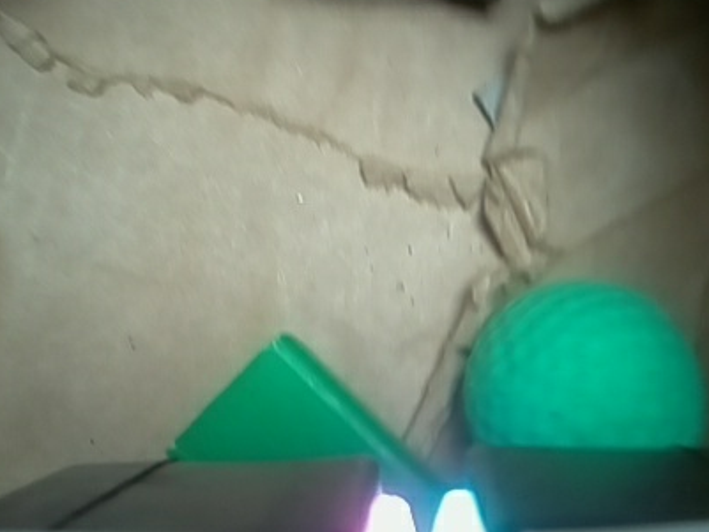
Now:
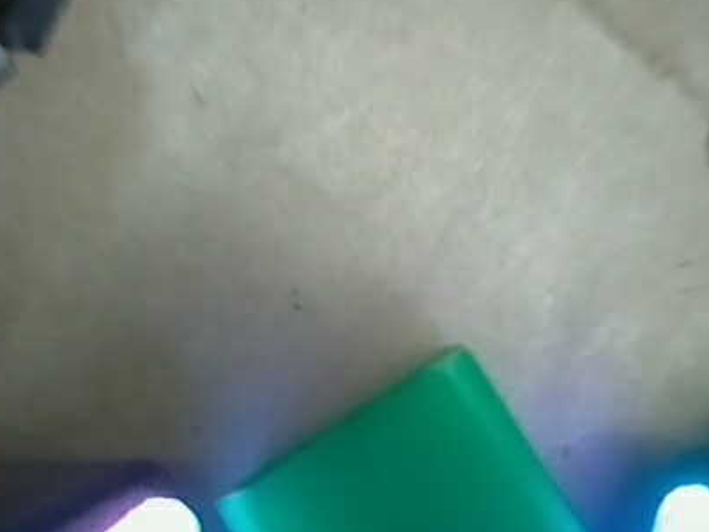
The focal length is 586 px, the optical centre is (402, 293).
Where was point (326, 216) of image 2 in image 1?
[134, 286]
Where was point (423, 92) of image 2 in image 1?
[173, 196]
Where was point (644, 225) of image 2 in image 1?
[334, 234]
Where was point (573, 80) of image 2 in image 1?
[264, 161]
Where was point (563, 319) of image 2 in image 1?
[300, 305]
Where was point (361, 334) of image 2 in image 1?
[177, 351]
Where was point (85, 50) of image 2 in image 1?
out of view
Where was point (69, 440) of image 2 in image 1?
[14, 469]
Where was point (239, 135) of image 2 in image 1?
[67, 253]
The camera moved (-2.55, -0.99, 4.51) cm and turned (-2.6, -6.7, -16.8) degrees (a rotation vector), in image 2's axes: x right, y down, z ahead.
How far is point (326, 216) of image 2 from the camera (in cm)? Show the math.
In image 1: (134, 286)
Lens distortion: small
With the camera's turn undone = (134, 286) rotated by (2.6, 6.7, 16.8) degrees = (228, 196)
Shift in x = 228 - 326 = -98 px
Pixels from centre = 228 - 402 = -174 px
Depth = (focal length * move right - pixels from centre * move ahead) / shift = (586 * (-2.55) - (-174) * 4.51) / (-98) = (-1494.3 - (-784.74)) / (-98) = -709.56 / (-98) = 7.2 cm
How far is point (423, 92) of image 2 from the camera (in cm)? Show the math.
In image 1: (173, 196)
Lens distortion: small
With the camera's turn undone = (173, 196) rotated by (2.6, 6.7, 16.8) degrees = (286, 122)
Shift in x = 286 - 423 = -137 px
Pixels from centre = 286 - 402 = -116 px
Depth = (focal length * move right - pixels from centre * move ahead) / shift = (586 * (-2.55) - (-116) * 4.51) / (-137) = (-1494.3 - (-523.16)) / (-137) = -971.14 / (-137) = 7.1 cm
